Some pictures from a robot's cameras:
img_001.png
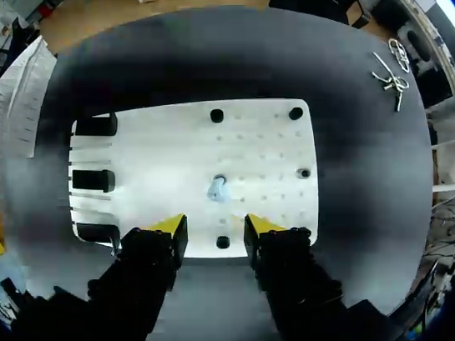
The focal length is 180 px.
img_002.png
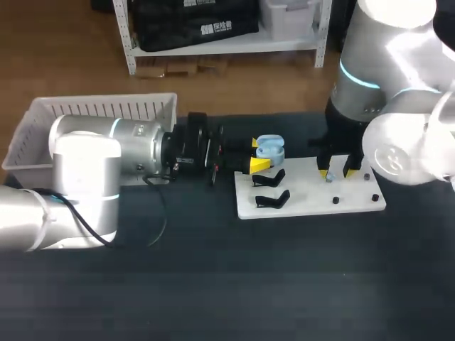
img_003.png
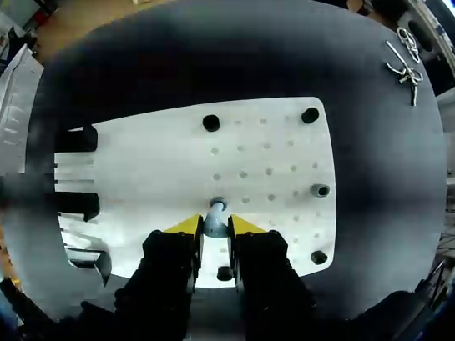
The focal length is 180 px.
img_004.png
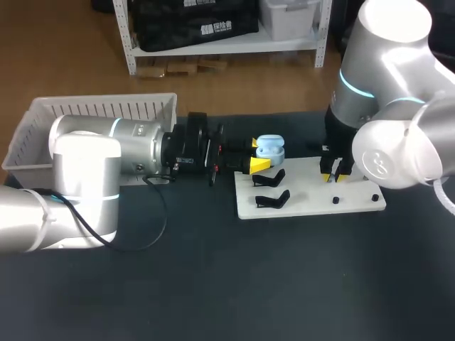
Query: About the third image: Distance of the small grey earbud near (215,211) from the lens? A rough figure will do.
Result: 10 centimeters
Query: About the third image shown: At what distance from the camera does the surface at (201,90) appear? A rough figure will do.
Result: 14 centimeters
